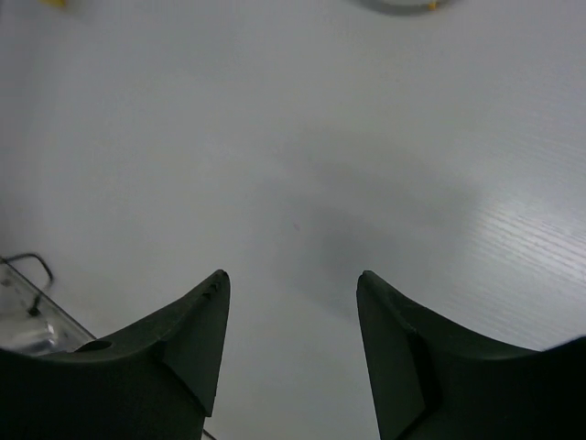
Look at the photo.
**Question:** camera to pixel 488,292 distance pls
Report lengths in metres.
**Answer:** ~0.282m

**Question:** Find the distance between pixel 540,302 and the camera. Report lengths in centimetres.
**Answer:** ~26.8cm

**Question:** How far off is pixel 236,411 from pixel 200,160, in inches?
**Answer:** ~10.7in

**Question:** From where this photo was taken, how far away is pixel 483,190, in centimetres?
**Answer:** ~28.1cm

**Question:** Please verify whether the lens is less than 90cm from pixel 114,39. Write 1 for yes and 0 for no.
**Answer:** 1

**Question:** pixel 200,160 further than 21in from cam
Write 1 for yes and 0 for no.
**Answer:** 0

